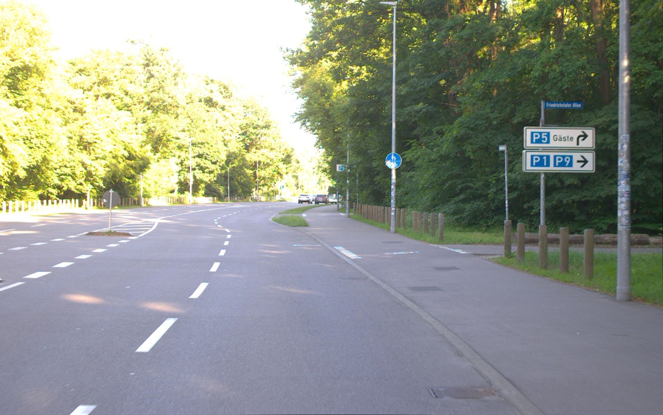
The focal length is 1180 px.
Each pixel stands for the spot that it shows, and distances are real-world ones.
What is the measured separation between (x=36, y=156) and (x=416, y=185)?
96.6 ft

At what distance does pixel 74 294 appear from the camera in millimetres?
17836

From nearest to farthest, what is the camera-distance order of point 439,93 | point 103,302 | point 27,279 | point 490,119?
point 103,302
point 27,279
point 490,119
point 439,93

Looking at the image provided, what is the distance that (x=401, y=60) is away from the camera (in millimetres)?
58560

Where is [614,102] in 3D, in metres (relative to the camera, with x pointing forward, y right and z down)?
(42.07, 10.12, -3.55)

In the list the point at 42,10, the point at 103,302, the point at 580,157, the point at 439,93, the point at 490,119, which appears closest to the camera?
the point at 103,302

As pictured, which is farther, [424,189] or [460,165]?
[424,189]

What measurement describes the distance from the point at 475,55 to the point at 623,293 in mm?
30336

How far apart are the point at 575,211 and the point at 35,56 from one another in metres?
40.5

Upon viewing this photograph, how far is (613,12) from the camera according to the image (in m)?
42.2

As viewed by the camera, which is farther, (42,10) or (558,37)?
(42,10)

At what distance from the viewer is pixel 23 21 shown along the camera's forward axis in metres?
70.9

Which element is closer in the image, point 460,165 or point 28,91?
point 460,165

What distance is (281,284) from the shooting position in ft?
67.9

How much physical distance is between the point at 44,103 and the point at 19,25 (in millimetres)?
6548

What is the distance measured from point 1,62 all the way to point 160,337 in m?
62.4

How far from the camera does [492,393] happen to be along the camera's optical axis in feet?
30.9

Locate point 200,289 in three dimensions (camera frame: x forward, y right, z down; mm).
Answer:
(19236, -2102, 1400)

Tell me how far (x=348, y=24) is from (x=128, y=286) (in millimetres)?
38133

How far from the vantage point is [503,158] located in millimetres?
42133

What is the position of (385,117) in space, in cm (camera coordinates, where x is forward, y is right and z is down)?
(5950, 285, -429)

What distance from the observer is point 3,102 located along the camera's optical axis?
6801 cm

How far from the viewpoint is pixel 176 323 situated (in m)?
14.2
